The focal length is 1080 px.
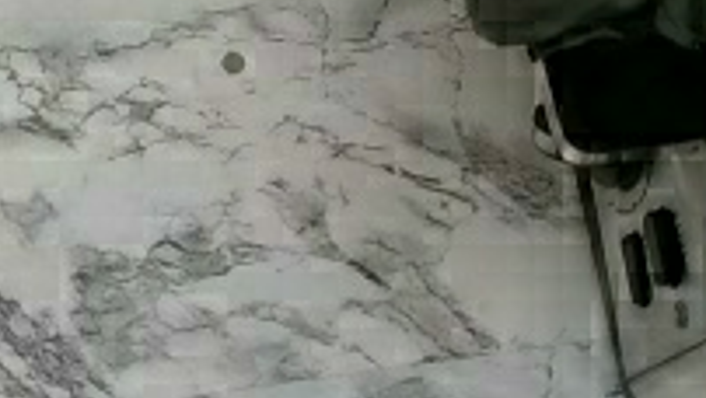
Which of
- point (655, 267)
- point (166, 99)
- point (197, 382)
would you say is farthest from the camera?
point (166, 99)

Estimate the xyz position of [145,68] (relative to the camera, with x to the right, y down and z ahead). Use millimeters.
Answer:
(-54, -34, 284)

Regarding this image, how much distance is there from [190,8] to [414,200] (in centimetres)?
7.8

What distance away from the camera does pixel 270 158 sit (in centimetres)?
27.8

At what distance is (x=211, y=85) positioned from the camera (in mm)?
284

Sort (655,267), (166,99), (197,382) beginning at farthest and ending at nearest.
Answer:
(166,99)
(197,382)
(655,267)

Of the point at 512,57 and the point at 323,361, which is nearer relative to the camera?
the point at 323,361

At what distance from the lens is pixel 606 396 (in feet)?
0.869

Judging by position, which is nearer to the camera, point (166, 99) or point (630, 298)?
point (630, 298)

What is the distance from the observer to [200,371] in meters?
0.258

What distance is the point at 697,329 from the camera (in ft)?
0.676

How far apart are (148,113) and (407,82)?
6.8cm

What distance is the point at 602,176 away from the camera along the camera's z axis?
0.237 meters

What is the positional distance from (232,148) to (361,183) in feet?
0.112

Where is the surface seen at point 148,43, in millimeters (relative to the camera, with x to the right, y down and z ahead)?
(-53, -40, 286)

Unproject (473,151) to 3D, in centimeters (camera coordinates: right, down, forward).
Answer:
(3.2, -1.2, 28.4)

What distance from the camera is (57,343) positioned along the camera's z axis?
0.843 feet

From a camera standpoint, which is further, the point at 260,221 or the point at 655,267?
the point at 260,221

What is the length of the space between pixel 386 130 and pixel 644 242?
0.084m

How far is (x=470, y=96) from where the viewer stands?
0.290 meters

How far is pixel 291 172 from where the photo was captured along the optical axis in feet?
0.911
